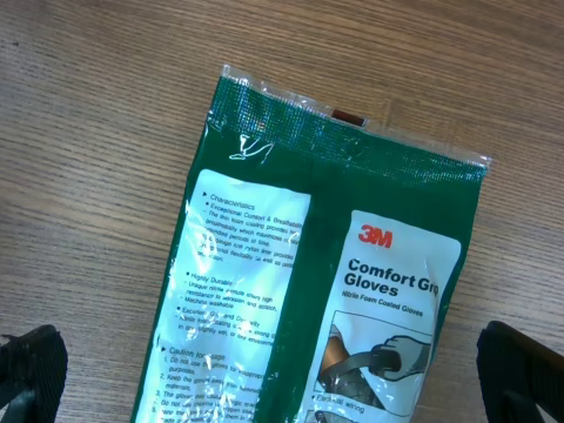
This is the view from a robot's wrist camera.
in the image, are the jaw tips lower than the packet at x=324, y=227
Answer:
Yes.
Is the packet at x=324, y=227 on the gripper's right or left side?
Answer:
Right, judging by the image.
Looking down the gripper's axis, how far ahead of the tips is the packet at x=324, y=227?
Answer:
Something like 8.1 cm.
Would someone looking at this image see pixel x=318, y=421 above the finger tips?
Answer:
No.
